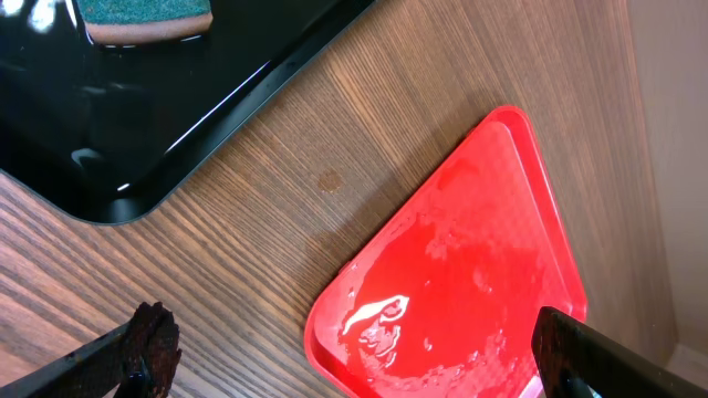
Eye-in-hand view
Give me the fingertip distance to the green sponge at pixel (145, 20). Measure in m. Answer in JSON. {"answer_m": 0.163}
